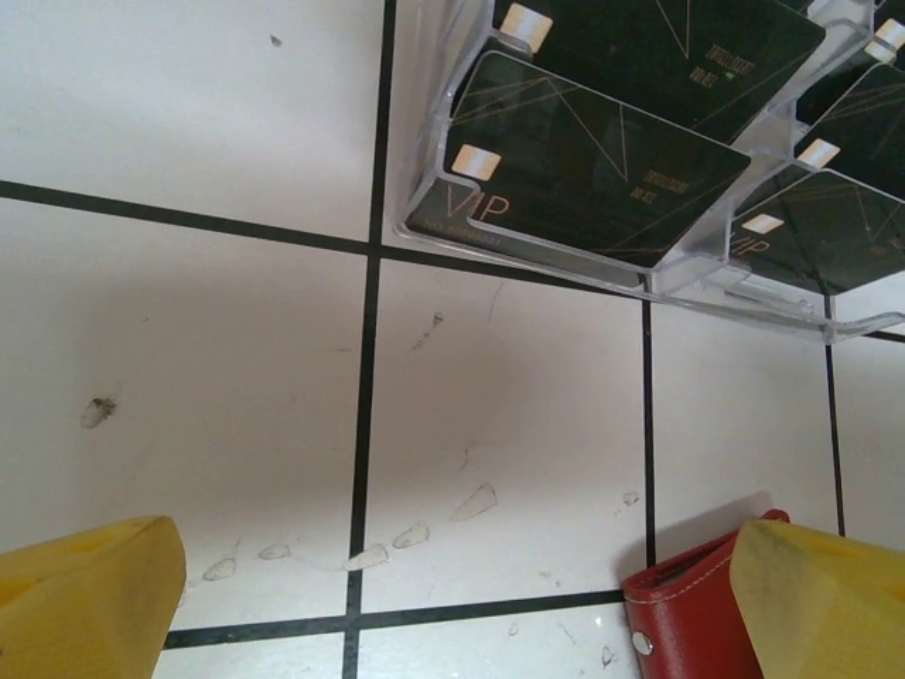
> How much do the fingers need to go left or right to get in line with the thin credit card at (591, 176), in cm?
The lateral move that lines the hand up with the thin credit card at (591, 176) is 3.7 centimeters to the right.
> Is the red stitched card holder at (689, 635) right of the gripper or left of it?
The lateral correction needed for the red stitched card holder at (689, 635) is to the right.
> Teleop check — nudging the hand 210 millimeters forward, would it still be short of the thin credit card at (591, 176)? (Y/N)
N
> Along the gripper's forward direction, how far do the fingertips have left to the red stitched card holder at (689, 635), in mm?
For the fingertips to be even with the red stitched card holder at (689, 635), the arm must advance 41 millimeters.
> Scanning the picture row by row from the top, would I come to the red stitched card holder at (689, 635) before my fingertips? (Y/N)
N.
